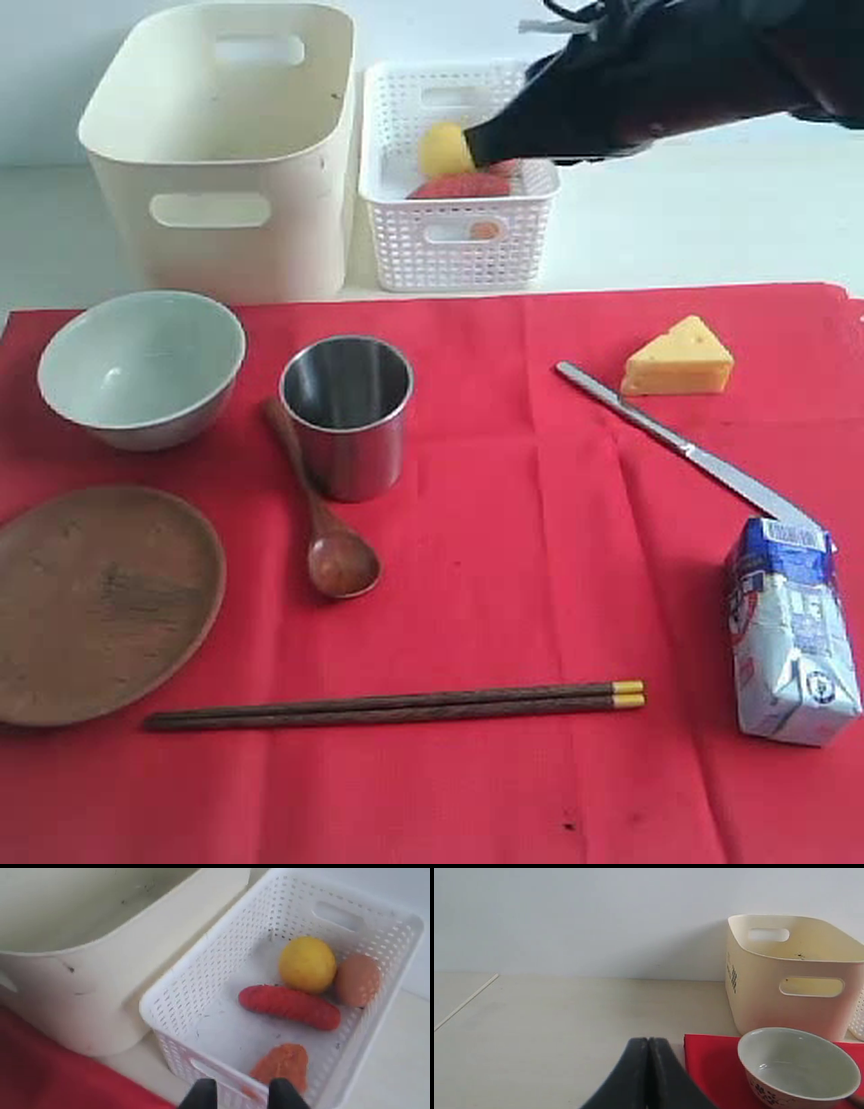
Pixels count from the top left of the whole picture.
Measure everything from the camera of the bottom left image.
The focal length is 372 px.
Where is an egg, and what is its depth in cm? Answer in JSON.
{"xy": [357, 980], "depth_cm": 34.0}
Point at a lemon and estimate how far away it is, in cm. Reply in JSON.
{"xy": [306, 964], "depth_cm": 33.7}
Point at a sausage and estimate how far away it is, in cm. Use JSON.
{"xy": [290, 1007], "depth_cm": 33.3}
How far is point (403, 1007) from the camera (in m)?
0.373
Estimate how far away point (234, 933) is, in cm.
32.8
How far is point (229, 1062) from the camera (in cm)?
32.2
